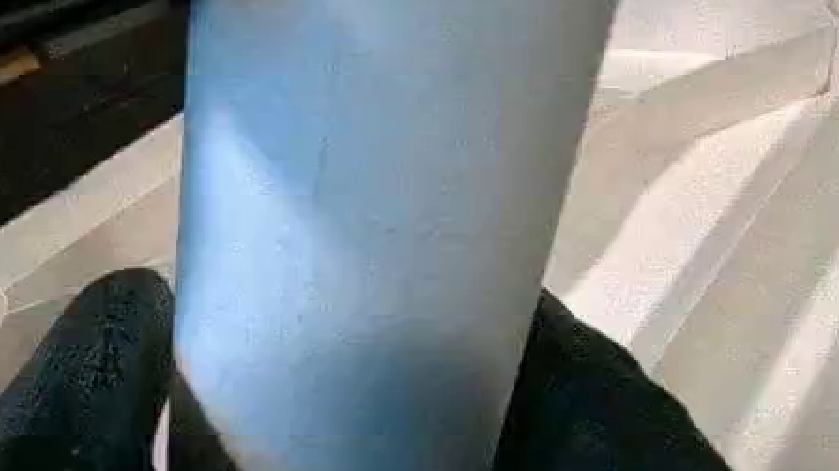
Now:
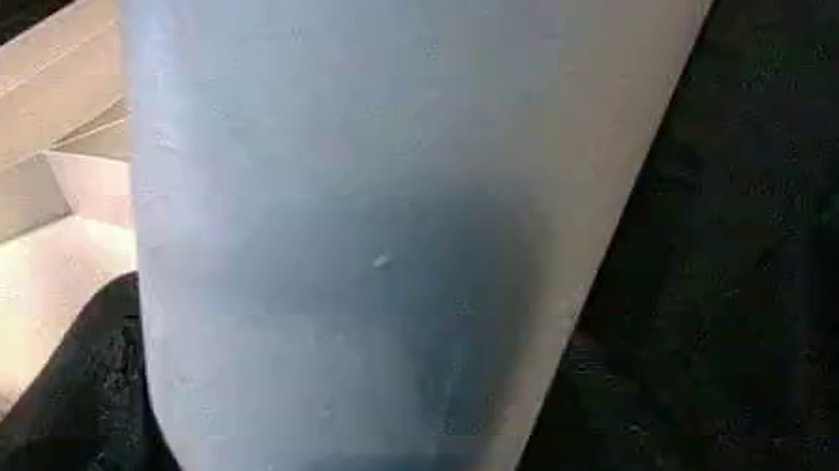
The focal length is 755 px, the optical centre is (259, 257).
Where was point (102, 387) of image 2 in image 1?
on the gripper
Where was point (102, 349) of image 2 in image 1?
on the gripper
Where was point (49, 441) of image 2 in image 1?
on the gripper
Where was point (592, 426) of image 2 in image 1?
on the gripper
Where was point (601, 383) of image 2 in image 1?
on the gripper
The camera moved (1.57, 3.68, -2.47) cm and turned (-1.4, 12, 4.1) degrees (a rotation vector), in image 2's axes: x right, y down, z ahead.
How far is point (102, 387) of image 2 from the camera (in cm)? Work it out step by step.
Match in image 1: it moves with the camera, so can't triangulate
Estimated depth: about 7.2 cm
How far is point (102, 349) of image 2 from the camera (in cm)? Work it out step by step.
Match in image 1: it moves with the camera, so can't triangulate
Estimated depth: about 7.7 cm
